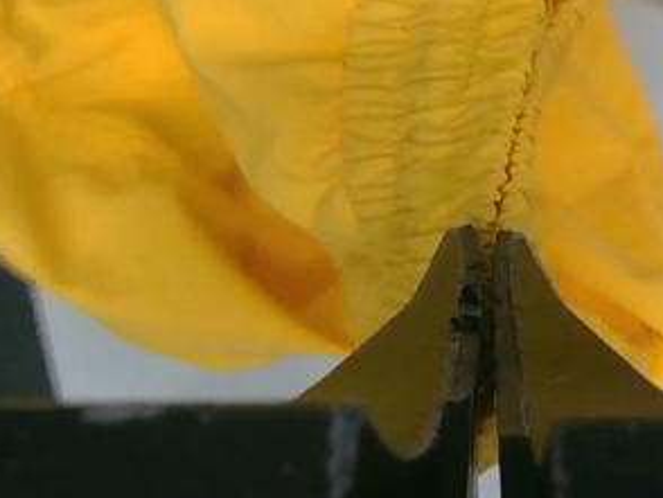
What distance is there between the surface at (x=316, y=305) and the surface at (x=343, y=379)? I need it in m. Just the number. 0.237
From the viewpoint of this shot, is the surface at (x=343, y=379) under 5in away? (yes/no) Yes.
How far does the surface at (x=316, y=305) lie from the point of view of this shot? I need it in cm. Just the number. 32.5
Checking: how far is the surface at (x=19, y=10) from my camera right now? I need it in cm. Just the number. 29.5
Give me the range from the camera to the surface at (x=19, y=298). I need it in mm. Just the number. 332
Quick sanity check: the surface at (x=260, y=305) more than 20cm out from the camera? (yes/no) Yes.
